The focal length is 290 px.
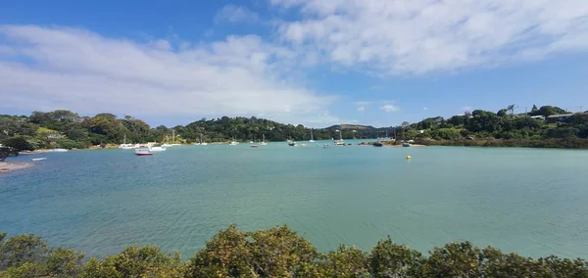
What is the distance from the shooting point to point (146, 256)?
5.93 m

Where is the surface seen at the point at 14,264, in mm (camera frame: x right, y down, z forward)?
(-7124, 3206, 7273)

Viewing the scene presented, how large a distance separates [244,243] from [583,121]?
99495mm

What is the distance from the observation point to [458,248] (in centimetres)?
554

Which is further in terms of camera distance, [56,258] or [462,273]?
[56,258]

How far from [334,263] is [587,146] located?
266ft

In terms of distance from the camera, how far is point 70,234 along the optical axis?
12.9 meters

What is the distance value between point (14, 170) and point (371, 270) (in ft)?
175

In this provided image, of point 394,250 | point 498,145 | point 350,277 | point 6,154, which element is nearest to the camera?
point 350,277

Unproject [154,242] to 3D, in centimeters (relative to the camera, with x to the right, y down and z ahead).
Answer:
(-571, 423, 1169)

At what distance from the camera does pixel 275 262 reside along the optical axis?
5066 millimetres

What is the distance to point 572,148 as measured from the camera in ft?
198

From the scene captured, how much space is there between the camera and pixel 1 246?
25.1 ft

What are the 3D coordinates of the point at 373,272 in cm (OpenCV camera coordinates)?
(151, 252, 539)

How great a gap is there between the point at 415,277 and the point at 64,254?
7.54 metres

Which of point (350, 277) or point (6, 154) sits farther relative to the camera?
point (6, 154)

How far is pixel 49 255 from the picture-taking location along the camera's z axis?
24.2ft

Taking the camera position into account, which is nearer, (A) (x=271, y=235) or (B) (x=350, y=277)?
(B) (x=350, y=277)

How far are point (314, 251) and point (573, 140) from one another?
82620mm

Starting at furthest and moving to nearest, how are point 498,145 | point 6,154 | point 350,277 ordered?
point 498,145
point 6,154
point 350,277

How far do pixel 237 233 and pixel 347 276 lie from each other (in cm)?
237

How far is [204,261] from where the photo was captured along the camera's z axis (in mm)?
5305

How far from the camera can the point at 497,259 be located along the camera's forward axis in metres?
5.06
